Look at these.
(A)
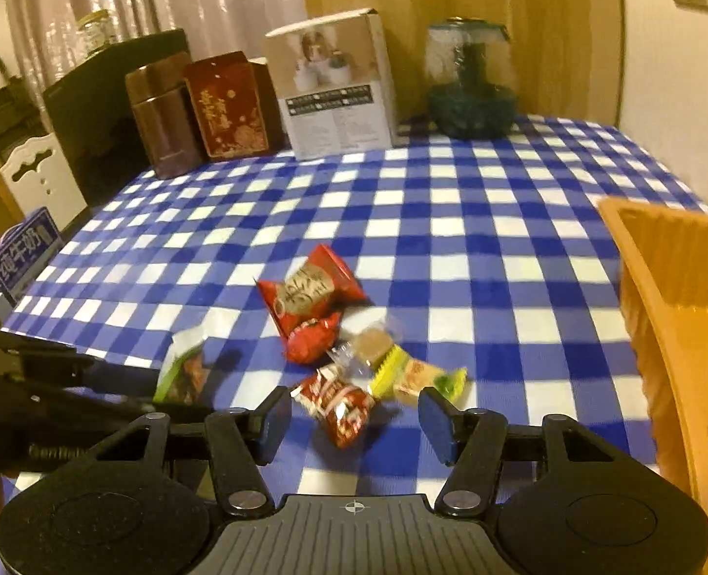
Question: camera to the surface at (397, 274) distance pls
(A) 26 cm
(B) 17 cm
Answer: A

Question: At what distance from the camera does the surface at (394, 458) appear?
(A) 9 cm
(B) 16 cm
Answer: B

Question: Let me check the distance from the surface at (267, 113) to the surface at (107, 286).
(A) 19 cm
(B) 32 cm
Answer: B

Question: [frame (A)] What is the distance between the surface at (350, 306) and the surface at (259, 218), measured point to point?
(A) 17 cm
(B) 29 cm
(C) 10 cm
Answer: A

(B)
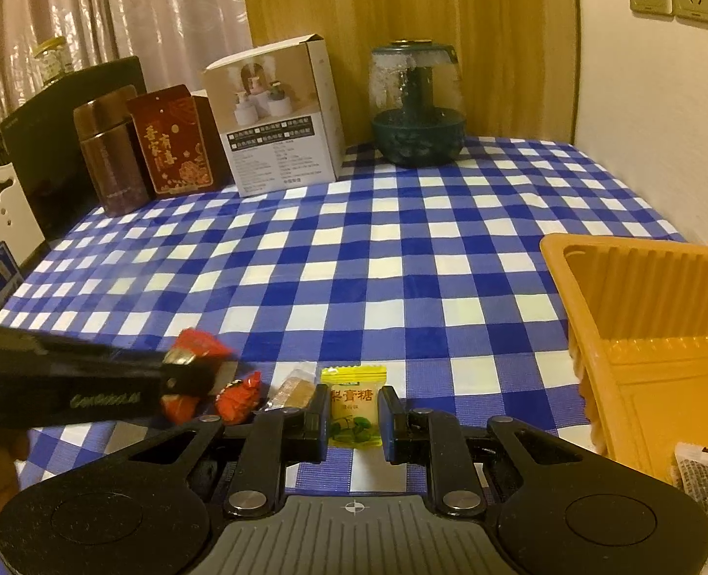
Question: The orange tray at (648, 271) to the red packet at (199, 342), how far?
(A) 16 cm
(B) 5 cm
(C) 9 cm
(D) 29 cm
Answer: D

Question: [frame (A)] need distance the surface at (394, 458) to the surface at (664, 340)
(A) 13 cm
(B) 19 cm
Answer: A

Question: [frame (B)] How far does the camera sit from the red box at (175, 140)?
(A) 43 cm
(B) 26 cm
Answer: A

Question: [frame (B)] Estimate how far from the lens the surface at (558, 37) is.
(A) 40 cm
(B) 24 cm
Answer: A

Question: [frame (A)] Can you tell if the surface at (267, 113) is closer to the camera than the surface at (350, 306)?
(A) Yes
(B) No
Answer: B

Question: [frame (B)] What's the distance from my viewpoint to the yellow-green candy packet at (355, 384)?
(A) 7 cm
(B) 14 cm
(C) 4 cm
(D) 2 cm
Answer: B

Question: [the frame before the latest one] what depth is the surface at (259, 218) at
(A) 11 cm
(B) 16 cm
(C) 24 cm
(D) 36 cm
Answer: D

